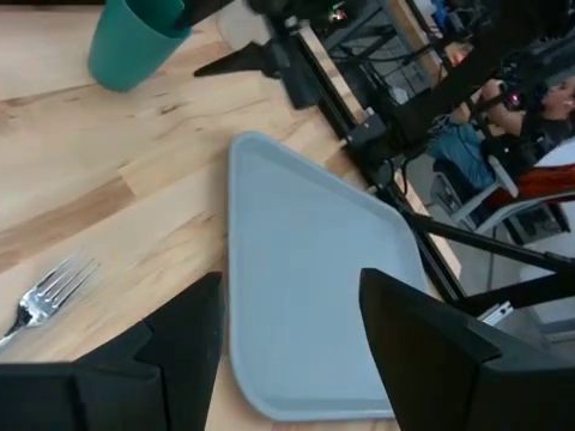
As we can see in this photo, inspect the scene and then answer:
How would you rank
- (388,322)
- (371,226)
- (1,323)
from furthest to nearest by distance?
(371,226), (1,323), (388,322)

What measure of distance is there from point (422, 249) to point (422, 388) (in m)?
0.774

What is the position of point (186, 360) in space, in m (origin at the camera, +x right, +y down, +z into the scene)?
(-0.018, 0.026, 0.067)

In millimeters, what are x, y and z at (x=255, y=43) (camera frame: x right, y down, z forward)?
(-27, -142, 320)

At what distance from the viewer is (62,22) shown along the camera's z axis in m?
0.398

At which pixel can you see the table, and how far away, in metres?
[156,144], 0.427 metres

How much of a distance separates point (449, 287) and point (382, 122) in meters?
0.377

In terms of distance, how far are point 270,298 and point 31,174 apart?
279 millimetres

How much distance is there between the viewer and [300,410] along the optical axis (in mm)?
405

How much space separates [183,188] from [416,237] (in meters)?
0.545

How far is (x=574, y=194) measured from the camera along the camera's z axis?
2.507 metres

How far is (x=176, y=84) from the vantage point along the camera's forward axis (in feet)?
1.618

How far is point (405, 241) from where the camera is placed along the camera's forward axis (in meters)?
0.783

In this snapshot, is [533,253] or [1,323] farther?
[533,253]

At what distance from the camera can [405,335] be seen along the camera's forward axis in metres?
0.081

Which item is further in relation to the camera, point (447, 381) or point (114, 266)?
point (114, 266)

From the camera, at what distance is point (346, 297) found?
57.3cm

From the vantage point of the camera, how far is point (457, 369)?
65 mm
